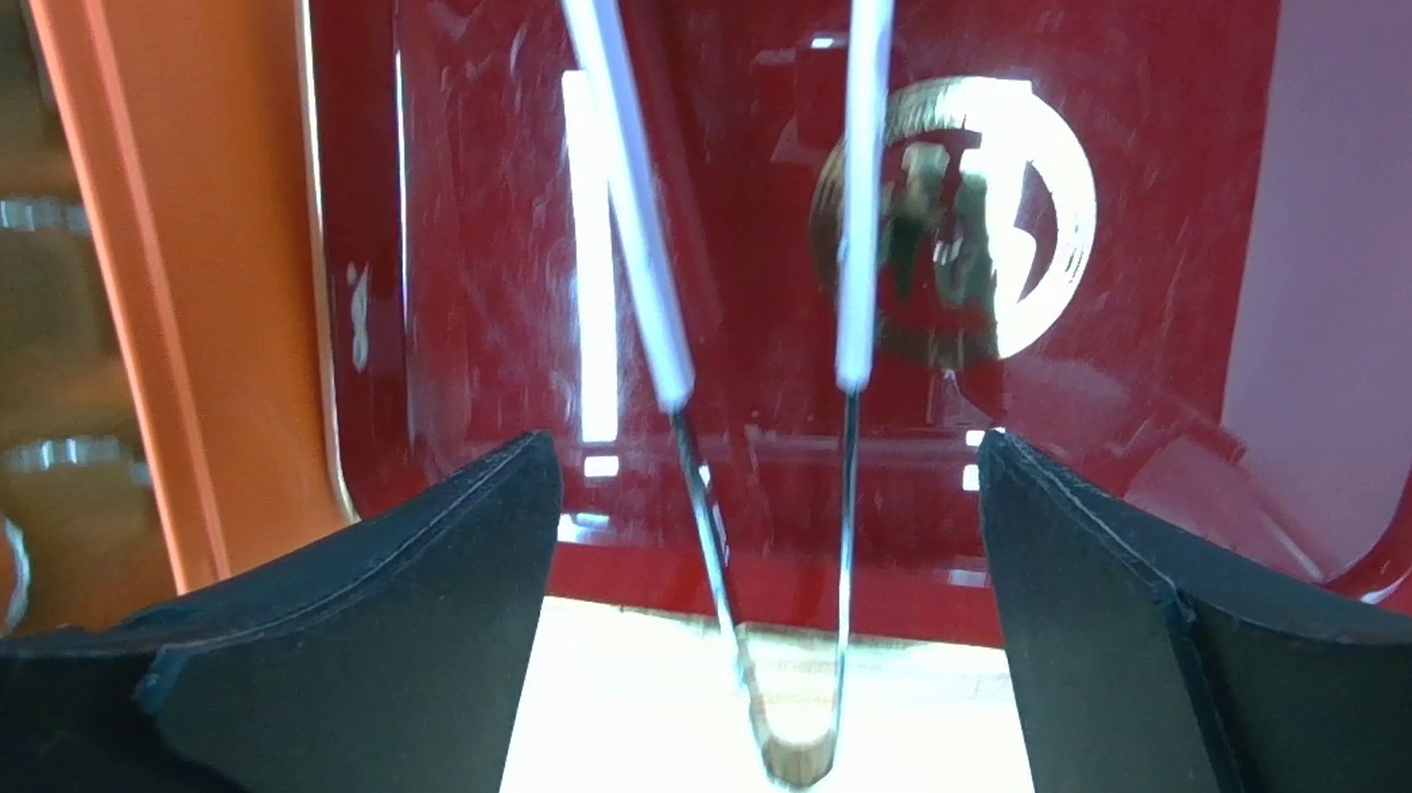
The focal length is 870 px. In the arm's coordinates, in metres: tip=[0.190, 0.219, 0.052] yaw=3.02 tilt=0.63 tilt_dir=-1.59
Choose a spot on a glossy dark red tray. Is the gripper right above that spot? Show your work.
Glossy dark red tray: pixel (1286, 323)
Where the gripper would land: (780, 395)
Offset right in the picture ~ 0.103 m
Offset up in the picture ~ 0.017 m
Picture right, in the arm's axes = (cos(yaw), sin(yaw)) = (cos(3.02), sin(3.02)) = (-0.993, 0.121)
Picture up, in the arm's axes = (-sin(yaw), cos(yaw)) = (-0.121, -0.993)
Move = offset right * picture right + offset up * picture up = 0.103 * (-0.993, 0.121) + 0.017 * (-0.121, -0.993) = (-0.104, -0.004) m
Target = tip + move = (0.190, 0.219) + (-0.104, -0.004) = (0.086, 0.215) m
Distance to move = sqrt((-0.104)**2 + (-0.004)**2) = 0.104 m
Lined up (within 0.02 m)? 0.104 >= 0.02, so no
